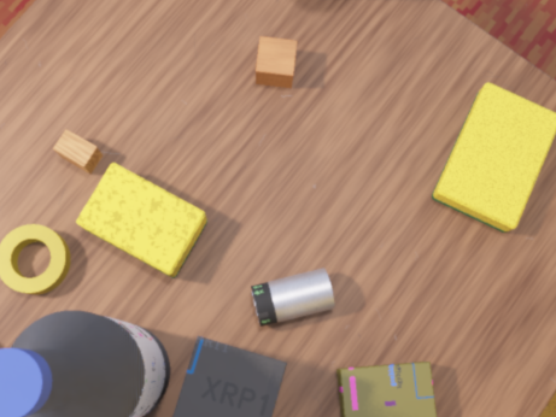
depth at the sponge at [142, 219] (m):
0.61
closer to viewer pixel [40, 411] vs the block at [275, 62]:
pixel [40, 411]
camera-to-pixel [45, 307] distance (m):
0.63
